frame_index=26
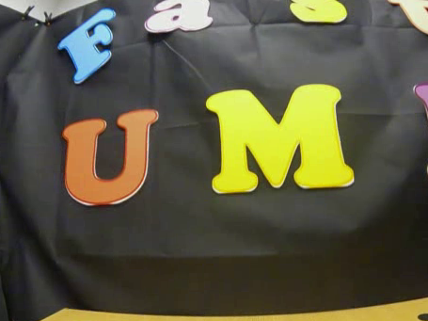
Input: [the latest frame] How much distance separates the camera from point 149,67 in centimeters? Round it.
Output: The depth is 88 cm.
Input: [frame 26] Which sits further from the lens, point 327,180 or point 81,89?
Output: Point 81,89 is farther.
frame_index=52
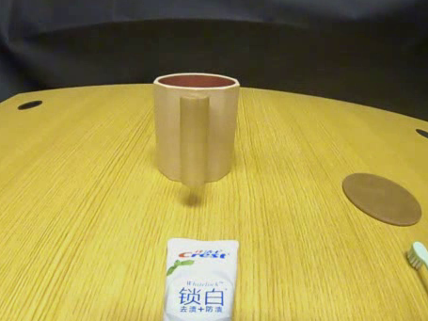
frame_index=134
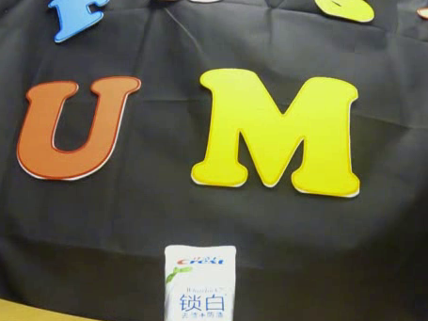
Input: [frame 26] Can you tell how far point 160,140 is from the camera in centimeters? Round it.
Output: That's 80 cm.
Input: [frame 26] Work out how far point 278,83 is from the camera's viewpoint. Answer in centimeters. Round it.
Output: 77 cm, roughly.
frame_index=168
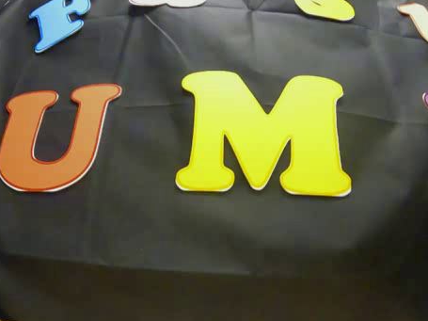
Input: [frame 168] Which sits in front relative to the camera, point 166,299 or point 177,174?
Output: The nearer one is point 166,299.
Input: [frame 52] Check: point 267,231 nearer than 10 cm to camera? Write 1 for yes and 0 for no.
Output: 0
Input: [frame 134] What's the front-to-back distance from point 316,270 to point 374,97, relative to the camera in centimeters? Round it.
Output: Something like 9 cm.
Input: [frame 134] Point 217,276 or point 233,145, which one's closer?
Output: Point 217,276, it seems.
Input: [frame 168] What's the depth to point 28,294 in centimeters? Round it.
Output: I'd estimate 47 cm.
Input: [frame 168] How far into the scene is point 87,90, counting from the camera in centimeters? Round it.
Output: 66 cm or so.
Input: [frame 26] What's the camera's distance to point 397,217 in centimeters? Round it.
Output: The camera is 63 cm from point 397,217.
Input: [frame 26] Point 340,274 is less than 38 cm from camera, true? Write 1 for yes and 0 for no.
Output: 0
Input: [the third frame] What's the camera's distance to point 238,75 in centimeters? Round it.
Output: The depth is 66 cm.
